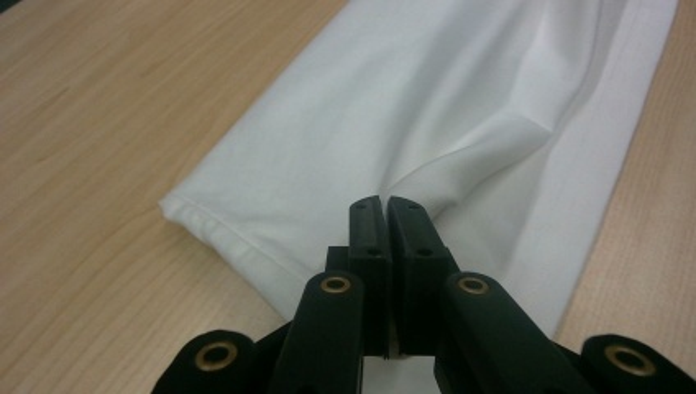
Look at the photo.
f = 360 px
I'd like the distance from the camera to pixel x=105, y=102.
26.0 cm
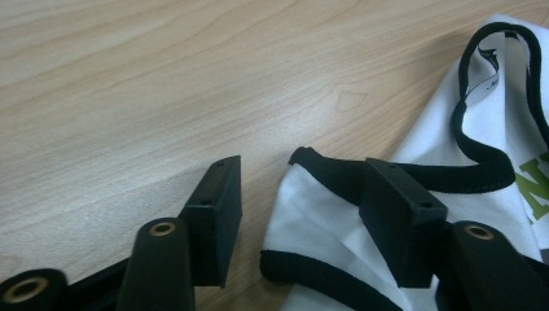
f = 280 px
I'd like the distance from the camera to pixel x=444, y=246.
6.3 cm
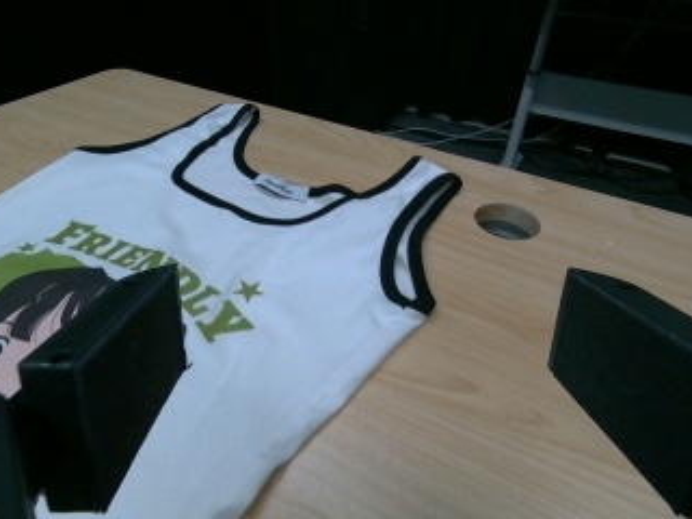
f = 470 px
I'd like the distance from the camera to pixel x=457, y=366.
26.1 cm
